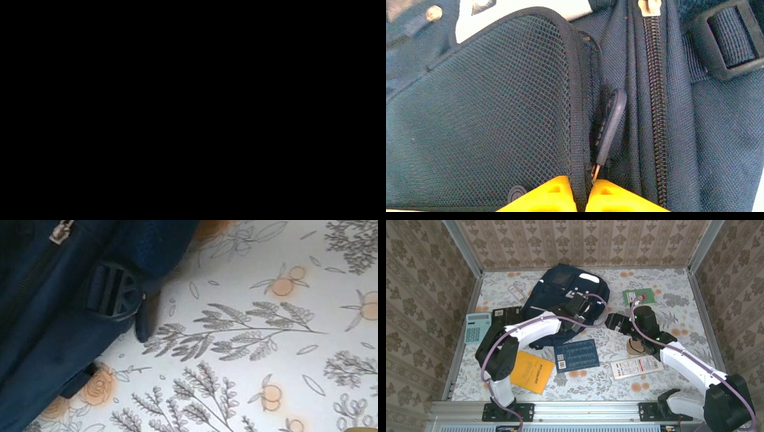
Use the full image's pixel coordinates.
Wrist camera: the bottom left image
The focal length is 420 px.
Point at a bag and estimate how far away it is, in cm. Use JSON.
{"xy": [50, 281], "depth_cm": 24.4}
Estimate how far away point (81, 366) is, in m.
0.250
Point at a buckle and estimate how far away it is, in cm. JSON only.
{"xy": [116, 293], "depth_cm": 24.0}
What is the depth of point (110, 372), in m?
0.290
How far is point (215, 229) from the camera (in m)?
0.277
